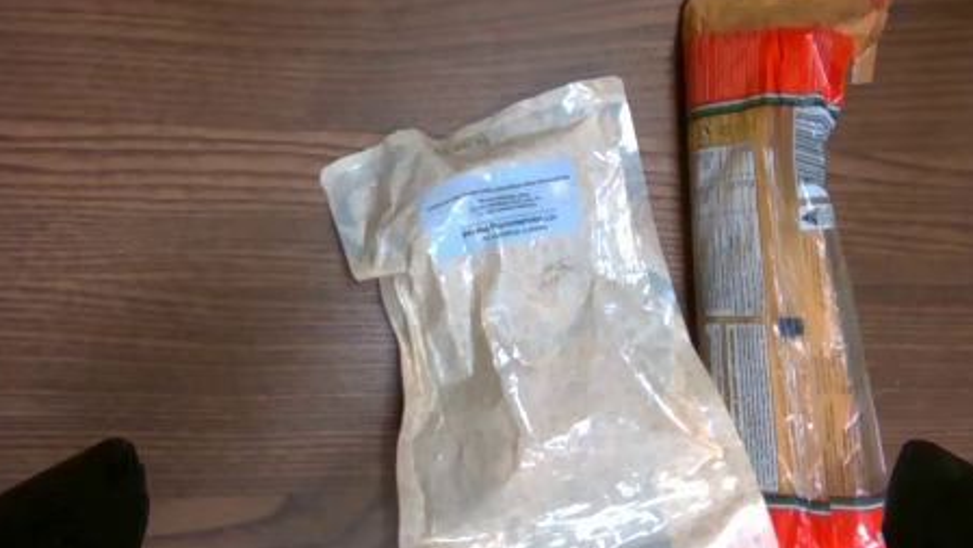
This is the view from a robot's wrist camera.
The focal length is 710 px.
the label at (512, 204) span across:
3 cm.
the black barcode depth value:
31 cm.
